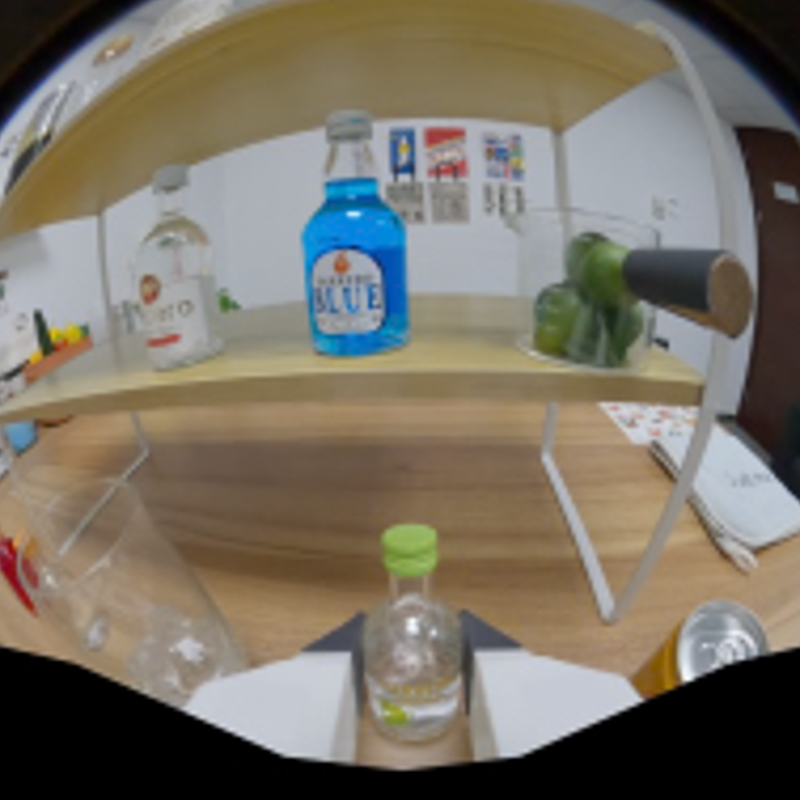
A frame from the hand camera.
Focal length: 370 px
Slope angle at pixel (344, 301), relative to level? 89°.
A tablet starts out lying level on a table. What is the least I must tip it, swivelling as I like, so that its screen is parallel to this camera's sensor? 66°.
